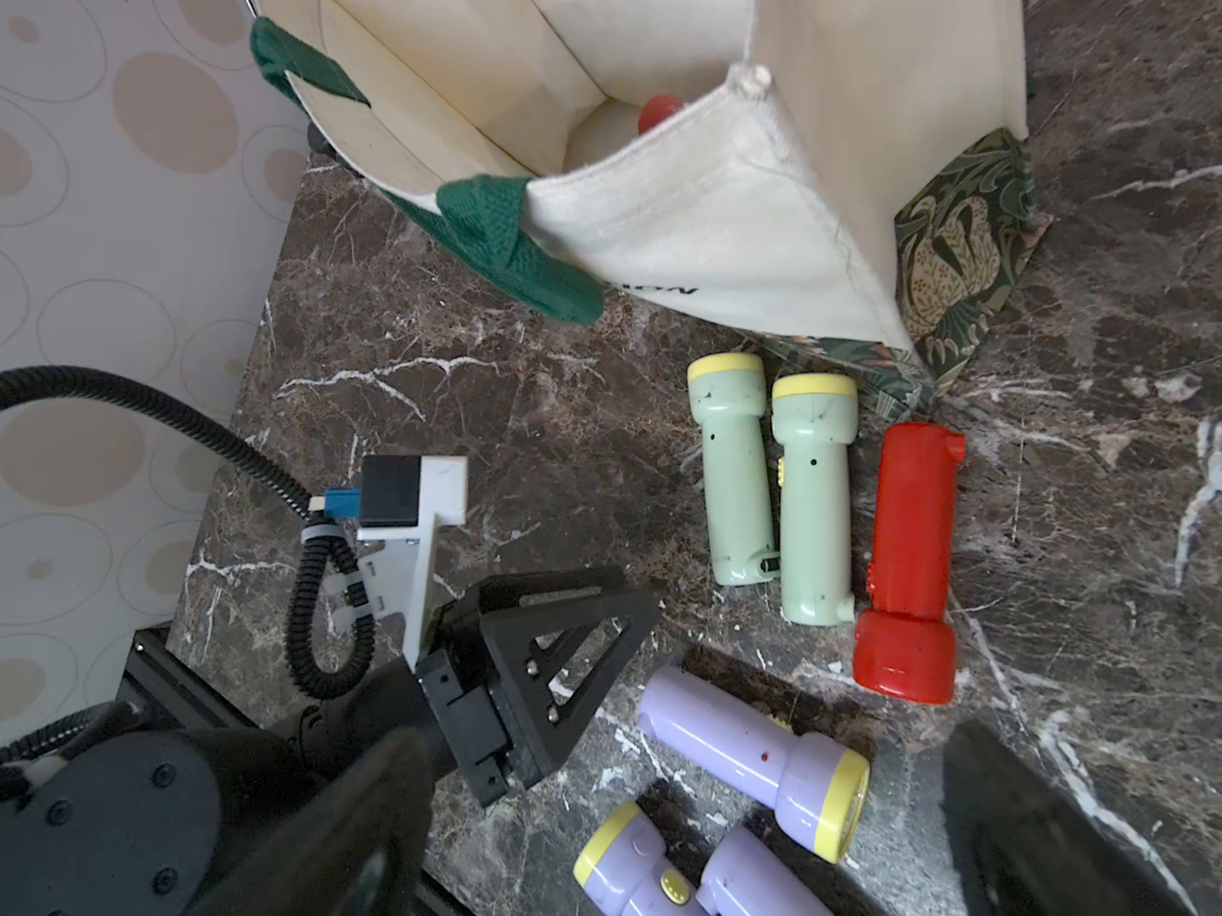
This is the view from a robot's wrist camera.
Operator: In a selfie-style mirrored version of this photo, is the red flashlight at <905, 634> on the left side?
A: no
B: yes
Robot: B
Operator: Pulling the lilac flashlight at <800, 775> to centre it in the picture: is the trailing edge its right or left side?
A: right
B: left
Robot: A
